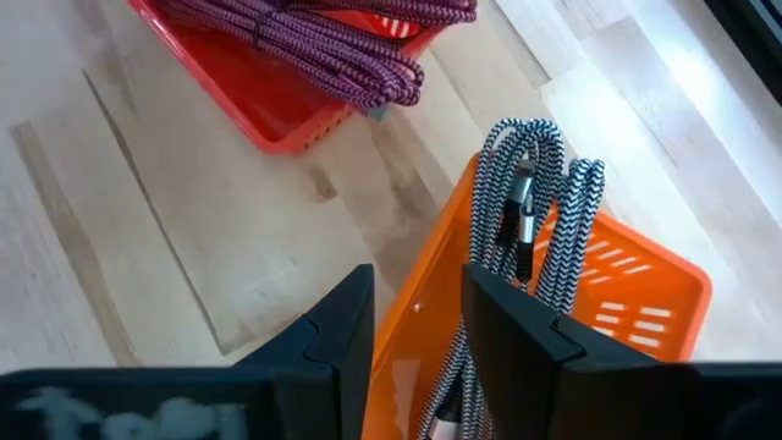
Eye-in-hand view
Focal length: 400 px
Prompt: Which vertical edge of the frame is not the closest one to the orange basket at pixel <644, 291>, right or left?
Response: left

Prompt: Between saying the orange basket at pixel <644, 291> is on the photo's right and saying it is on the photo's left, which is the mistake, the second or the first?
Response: the second

